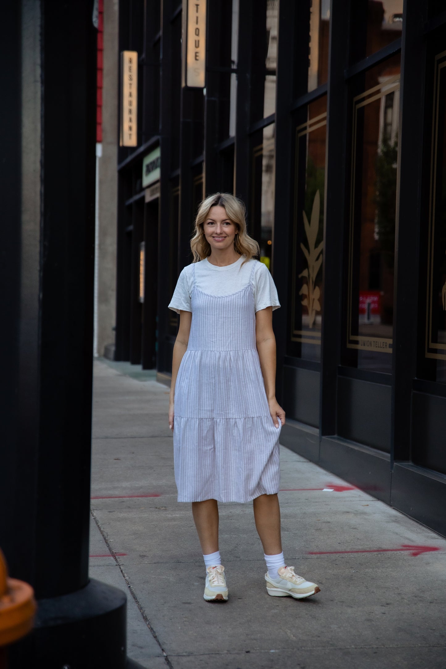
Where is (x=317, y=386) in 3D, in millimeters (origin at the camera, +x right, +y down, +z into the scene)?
(896, 499, 7473)

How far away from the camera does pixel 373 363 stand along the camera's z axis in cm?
649

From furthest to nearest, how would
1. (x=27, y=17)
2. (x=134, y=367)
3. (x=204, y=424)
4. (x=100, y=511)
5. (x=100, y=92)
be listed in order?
(x=100, y=92) > (x=134, y=367) > (x=100, y=511) > (x=204, y=424) > (x=27, y=17)

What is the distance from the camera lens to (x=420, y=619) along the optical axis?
3613mm

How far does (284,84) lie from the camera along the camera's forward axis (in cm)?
826

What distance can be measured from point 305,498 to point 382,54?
3565 millimetres

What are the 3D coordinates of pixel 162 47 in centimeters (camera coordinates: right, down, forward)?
(-110, -525, 1436)

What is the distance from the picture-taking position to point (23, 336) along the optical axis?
2.73 meters

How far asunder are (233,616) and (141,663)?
25.1 inches

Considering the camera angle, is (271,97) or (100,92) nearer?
(271,97)

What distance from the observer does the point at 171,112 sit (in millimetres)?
14383

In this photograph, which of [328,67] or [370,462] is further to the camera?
[328,67]

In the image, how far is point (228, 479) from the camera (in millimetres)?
3854

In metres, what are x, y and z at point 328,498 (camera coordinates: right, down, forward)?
(0.80, 1.24, 5.92)

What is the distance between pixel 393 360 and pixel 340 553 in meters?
1.59

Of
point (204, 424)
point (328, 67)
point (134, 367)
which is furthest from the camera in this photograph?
point (134, 367)

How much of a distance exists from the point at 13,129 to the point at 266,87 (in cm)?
719

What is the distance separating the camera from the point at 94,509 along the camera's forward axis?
18.5 ft

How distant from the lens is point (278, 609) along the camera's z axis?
12.3ft

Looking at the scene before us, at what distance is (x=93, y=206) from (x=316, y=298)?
4.96 m

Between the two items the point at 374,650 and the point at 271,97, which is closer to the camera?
the point at 374,650

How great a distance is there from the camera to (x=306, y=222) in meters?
7.91

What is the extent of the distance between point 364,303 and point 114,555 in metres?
3.41
